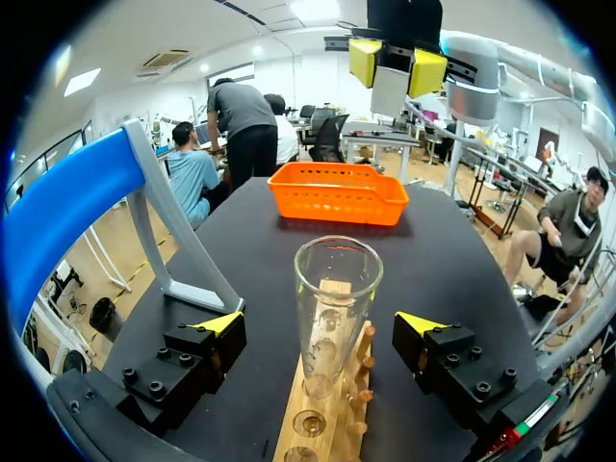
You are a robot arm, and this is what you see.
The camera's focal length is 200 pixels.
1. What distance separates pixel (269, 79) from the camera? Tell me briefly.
Along the camera's viewing axis, pixel (269, 79) is 390.3 centimeters out.
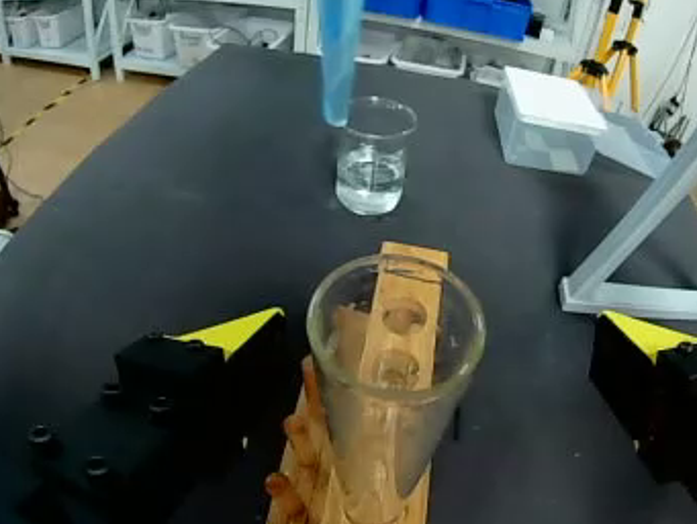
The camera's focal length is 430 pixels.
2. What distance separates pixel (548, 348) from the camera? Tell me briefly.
Along the camera's viewing axis, pixel (548, 348) is 28.0 centimeters out.
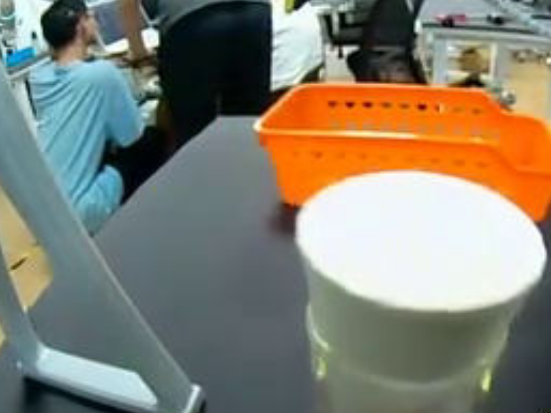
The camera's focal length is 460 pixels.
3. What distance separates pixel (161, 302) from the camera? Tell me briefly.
Along the camera's viewing axis, pixel (161, 302) is 36.9 centimeters out.
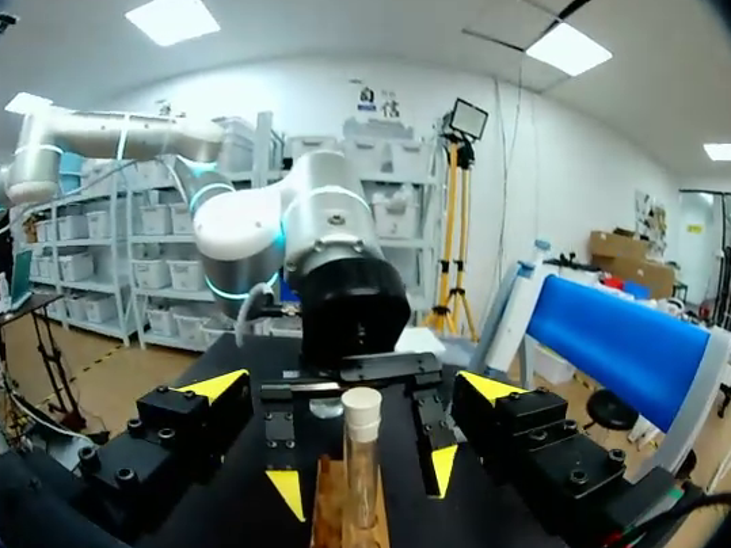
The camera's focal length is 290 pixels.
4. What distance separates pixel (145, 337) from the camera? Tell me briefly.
Along the camera's viewing axis, pixel (145, 337) is 185.9 centimeters out.
